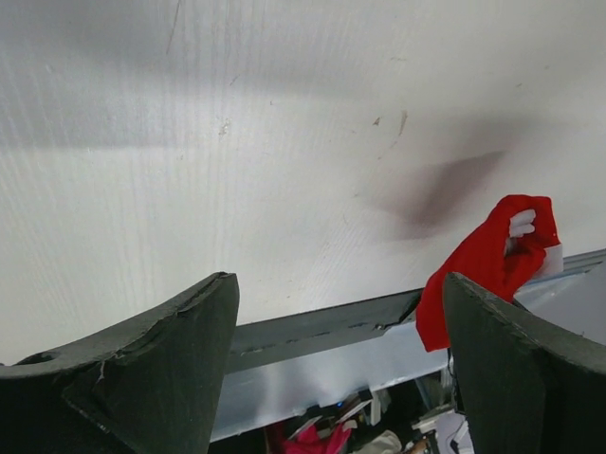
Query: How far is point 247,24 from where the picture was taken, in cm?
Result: about 15.7 cm
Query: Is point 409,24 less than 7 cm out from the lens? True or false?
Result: false
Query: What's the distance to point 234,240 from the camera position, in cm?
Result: about 26.5 cm
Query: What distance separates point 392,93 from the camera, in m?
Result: about 0.202 m
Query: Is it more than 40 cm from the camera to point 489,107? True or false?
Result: false
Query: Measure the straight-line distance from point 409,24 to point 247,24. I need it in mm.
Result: about 69 mm
